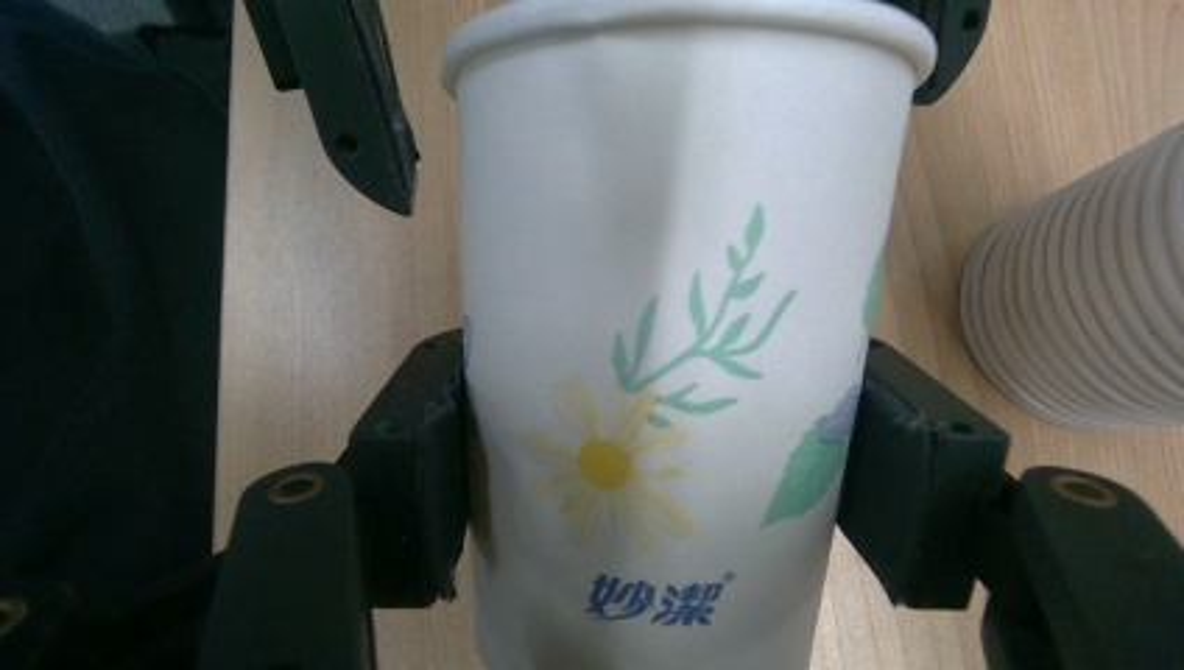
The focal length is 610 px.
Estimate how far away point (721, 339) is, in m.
0.065
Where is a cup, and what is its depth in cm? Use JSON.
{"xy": [685, 124], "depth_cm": 5.9}
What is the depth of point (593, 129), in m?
0.061
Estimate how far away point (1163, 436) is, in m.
0.185
